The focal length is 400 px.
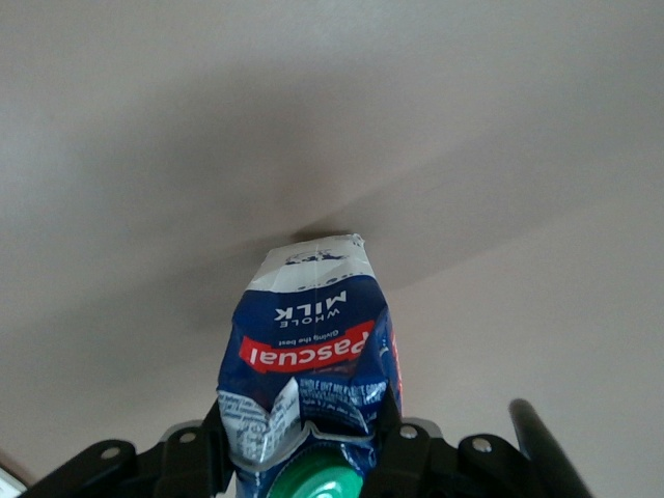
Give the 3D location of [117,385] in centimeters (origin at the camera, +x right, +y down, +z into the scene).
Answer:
(-21.0, 13.1, 38.6)

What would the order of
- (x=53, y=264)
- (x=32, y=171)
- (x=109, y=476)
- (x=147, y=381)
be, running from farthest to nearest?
(x=147, y=381)
(x=53, y=264)
(x=32, y=171)
(x=109, y=476)

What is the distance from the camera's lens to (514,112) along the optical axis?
0.29 meters

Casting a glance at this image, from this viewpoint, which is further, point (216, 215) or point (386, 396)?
point (216, 215)

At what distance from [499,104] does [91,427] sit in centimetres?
48.4

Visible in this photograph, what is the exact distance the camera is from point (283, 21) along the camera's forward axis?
0.26m

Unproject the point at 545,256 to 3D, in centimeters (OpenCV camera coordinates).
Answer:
(18.3, 0.5, 34.6)

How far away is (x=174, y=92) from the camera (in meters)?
0.27

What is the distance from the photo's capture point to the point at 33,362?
1.208ft

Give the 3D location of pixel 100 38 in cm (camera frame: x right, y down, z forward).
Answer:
(-15.0, -13.6, 25.5)

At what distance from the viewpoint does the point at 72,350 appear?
36.5cm

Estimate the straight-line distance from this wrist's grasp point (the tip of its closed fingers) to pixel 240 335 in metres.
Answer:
0.04

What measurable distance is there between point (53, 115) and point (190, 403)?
0.28 m

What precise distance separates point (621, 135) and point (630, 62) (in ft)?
0.17

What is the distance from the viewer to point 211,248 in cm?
32.6

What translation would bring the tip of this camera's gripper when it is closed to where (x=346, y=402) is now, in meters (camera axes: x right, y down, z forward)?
(0.014, -0.015, -0.045)

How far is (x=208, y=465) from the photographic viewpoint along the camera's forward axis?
99 mm

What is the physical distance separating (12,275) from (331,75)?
11.90 inches

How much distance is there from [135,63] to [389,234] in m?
0.22

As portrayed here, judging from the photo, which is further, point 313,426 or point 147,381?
point 147,381

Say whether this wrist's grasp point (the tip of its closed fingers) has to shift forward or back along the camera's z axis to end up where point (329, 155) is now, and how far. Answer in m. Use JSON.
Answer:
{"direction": "forward", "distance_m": 0.133}

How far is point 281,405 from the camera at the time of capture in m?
0.12

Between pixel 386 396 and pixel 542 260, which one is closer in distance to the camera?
pixel 386 396

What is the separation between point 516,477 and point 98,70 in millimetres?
314

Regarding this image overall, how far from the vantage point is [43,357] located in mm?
366

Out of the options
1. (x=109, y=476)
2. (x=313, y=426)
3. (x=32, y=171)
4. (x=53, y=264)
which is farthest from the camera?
(x=53, y=264)

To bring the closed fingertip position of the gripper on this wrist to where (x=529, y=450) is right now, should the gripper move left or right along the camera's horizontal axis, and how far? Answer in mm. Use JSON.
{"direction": "right", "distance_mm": 60}
